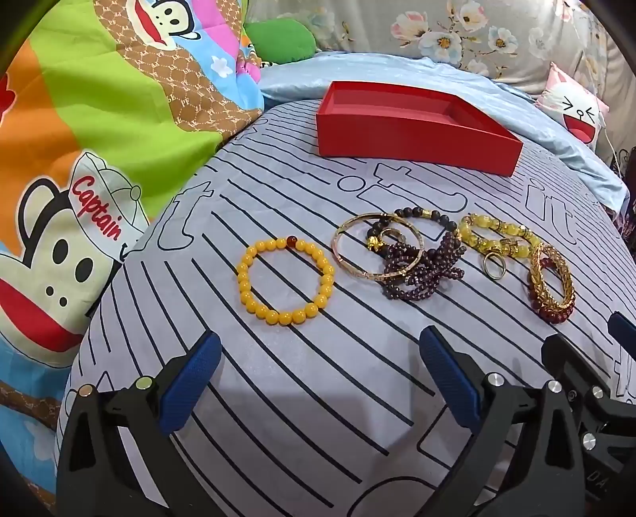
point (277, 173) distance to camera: 23 cm
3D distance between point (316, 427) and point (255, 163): 25 cm
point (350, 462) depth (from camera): 8 cm
